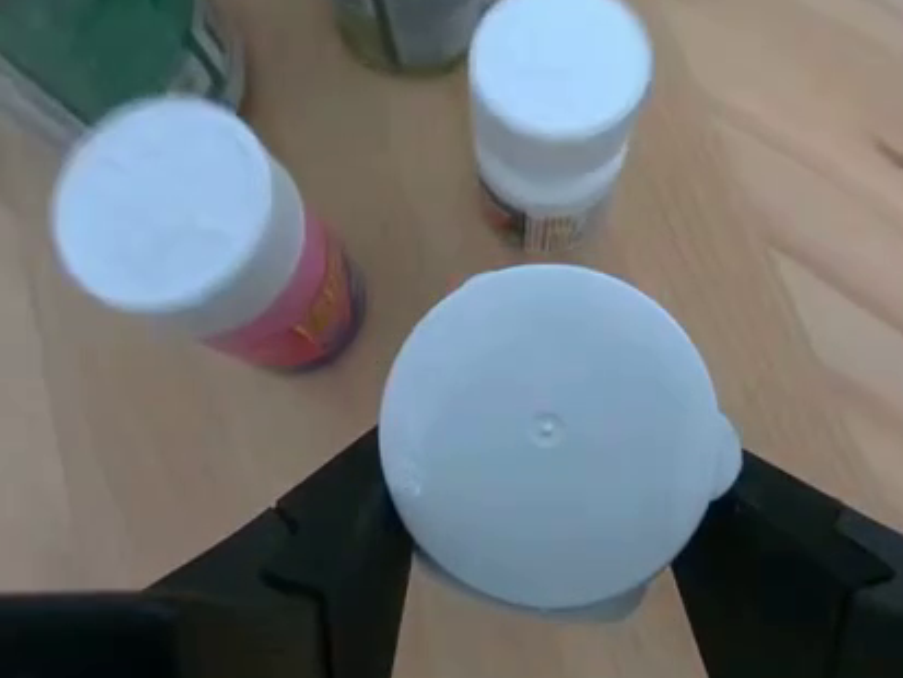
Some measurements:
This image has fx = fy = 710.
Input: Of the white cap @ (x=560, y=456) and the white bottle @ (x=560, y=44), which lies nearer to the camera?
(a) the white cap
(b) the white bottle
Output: a
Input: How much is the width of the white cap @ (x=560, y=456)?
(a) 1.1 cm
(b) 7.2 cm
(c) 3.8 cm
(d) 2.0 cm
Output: c
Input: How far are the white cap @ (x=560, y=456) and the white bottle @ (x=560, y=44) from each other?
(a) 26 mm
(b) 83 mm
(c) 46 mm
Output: b
